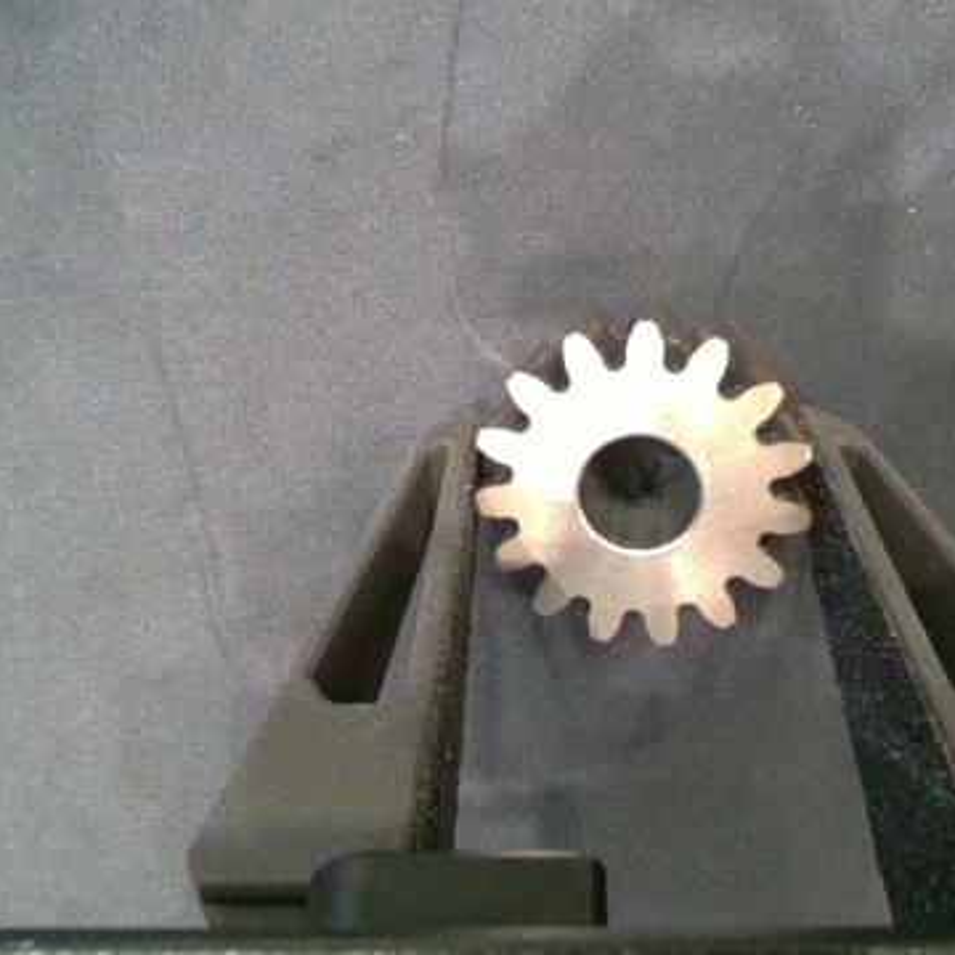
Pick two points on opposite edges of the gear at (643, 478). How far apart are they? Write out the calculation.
True size ~ 3.9 cm
Edges: (643, 322), (643, 619)
Size in pixels = 619 - 322 = 297 px
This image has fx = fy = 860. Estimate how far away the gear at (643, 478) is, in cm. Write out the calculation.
Depth = focal length * true size / size in pixels = 860 * 3.9 / 297 = 11.3 cm
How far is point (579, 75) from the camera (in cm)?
11.4
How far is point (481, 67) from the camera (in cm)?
11.6
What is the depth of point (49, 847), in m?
0.173
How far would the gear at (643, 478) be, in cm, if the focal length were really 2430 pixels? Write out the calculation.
Depth = focal length * true size / size in pixels = 2430 * 3.9 / 297 = 31.9 cm
